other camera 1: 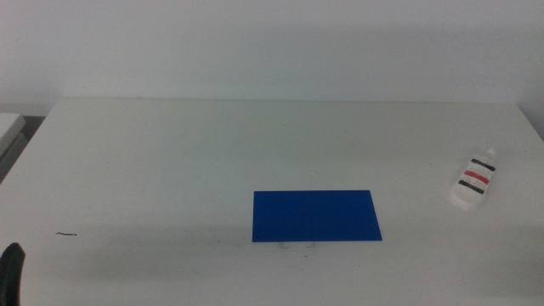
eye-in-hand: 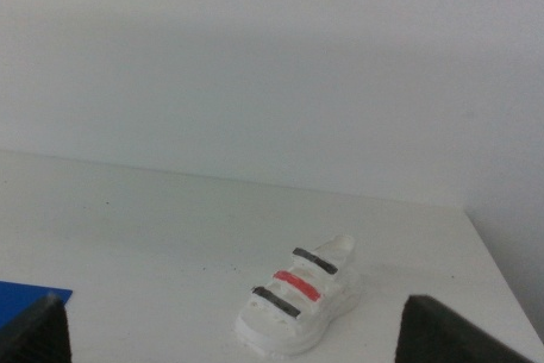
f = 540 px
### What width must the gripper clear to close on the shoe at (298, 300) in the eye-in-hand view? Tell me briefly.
That'd be about 5.4 centimetres.

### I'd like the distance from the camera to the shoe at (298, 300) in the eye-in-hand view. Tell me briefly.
37.4 centimetres from the camera.

